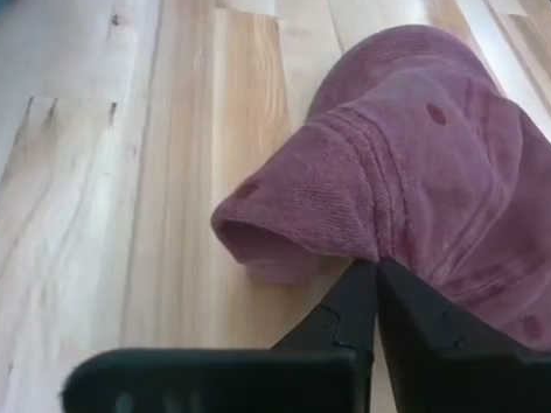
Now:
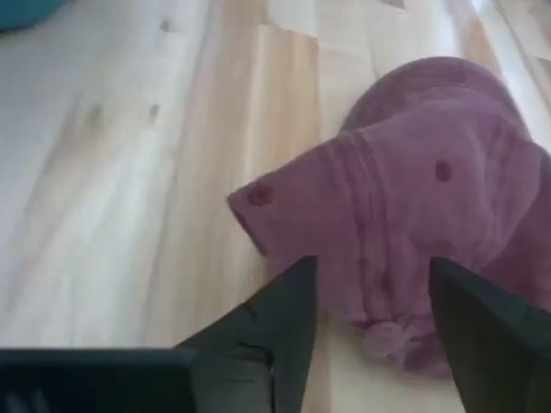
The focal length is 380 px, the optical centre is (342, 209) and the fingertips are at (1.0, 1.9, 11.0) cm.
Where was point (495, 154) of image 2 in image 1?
[473, 114]
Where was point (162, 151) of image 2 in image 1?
[126, 149]
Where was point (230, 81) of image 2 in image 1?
[189, 70]
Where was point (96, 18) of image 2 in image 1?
[39, 17]
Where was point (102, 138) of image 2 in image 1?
[59, 142]
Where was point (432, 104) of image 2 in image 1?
[402, 73]
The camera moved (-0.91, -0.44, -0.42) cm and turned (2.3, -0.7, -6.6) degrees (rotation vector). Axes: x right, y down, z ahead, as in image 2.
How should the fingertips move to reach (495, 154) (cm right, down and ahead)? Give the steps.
In image 1: (473, 114)
Lens distortion: small
With the camera's turn undone = (473, 114) rotated by (-2.3, 0.7, 6.6) degrees = (486, 145)
Parallax in x = 486 - 495 = -9 px, too small to triangulate
Depth by eye ≈ 15.2 cm
Right of the camera = (x - centre x) · depth / focal length = (495 - 342) · 15.2 / 380 = 6.1 cm
Down from the camera = (y - centre y) · depth / focal length = (154 - 209) · 15.2 / 380 = -2.2 cm
Offset = (right, down, depth) - fingertips = (6.1, -2.2, 15.2) - (1.0, 1.9, 11.0) = (5.1, -4.1, 4.2) cm
Between the fingers? no
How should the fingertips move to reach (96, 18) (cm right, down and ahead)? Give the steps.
In image 1: (39, 17)
Lens distortion: small
With the camera's turn undone = (39, 17) rotated by (-2.3, 0.7, 6.6) degrees = (75, 5)
Parallax in x = 75 - 96 = -21 px
Pixels from centre = 75 - 342 = -267 px
Depth = (focal length · move right - pixels from centre · move ahead) / parallax = (380 · (-0.91) - (-267) · (-0.42)) / (-21) = (-345.8 - 112.14) / (-21) = -457.94 / (-21) = 21.8 cm
Right of the camera ≈ -14.3 cm
Down from the camera ≈ -11.1 cm
Offset = (right, down, depth) - fingertips = (-14.3, -11.1, 21.8) - (1.0, 1.9, 11.0) = (-15.3, -13.0, 10.8) cm
Between the fingers? no
